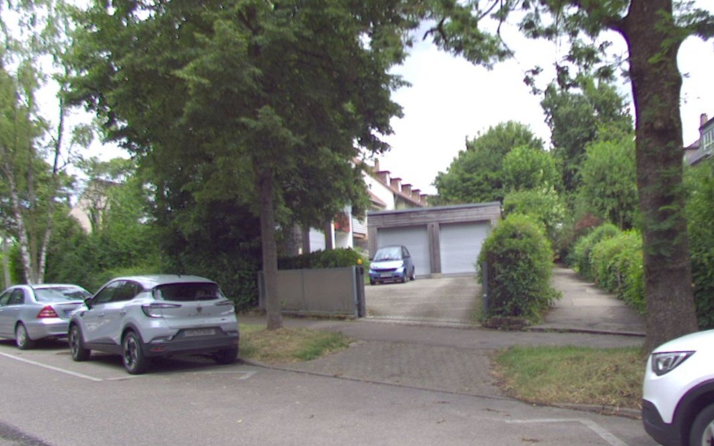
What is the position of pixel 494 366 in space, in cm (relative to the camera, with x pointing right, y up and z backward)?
(209, -211, -988)

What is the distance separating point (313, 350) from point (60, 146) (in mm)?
19404

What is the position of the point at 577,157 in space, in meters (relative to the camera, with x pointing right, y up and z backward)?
(18.57, 5.42, -55.59)

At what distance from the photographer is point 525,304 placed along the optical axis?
45.0 feet

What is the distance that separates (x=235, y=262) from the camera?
2126 cm

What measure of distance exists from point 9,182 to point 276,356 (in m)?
26.8

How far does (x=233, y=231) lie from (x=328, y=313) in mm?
3962

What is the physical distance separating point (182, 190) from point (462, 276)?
14269mm

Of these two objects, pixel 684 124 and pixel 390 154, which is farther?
pixel 390 154

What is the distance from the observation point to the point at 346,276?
58.9 ft

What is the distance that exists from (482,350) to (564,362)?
2.81 metres

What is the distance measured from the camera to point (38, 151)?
29.8 metres

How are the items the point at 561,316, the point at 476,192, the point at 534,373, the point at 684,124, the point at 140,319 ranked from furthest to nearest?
1. the point at 476,192
2. the point at 561,316
3. the point at 140,319
4. the point at 534,373
5. the point at 684,124

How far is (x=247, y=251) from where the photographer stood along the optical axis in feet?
67.6

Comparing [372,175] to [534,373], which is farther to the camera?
[372,175]

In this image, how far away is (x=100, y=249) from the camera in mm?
32635

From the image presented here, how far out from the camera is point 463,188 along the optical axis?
37.5 metres

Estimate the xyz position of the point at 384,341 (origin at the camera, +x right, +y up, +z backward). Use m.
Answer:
(0.58, -2.37, -13.71)

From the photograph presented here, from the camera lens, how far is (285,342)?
42.3ft

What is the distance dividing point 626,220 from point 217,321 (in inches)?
1032

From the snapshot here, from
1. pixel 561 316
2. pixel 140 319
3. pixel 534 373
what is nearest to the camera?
pixel 534 373

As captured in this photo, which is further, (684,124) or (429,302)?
(429,302)

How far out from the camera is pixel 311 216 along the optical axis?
24733 millimetres
